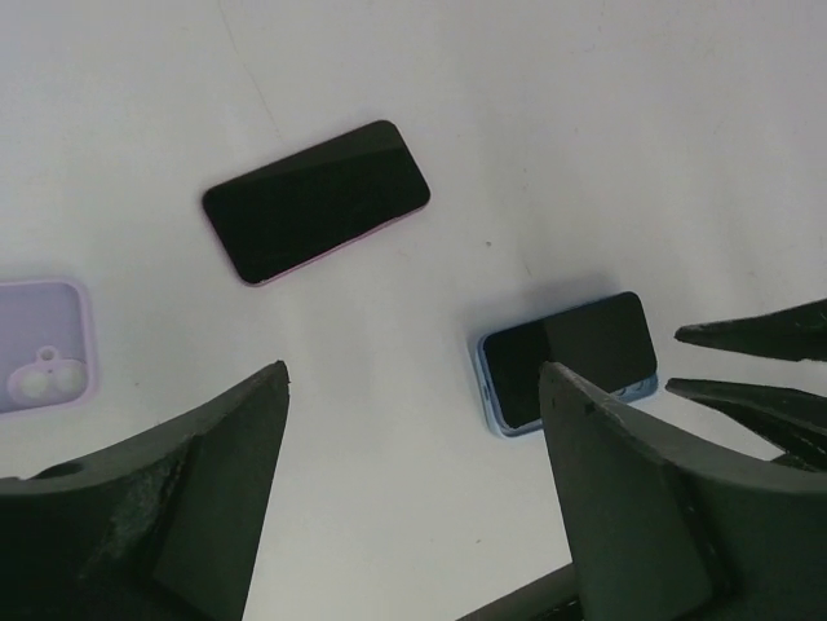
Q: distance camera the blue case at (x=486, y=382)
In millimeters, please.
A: 363
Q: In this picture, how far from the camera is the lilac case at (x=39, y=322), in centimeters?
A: 29.0
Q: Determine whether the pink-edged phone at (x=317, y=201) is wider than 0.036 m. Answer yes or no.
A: yes
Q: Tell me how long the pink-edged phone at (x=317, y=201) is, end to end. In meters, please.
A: 0.147
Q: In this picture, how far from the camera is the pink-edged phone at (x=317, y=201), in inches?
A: 13.6
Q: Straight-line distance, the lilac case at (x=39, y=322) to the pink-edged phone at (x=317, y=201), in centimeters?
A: 18.1
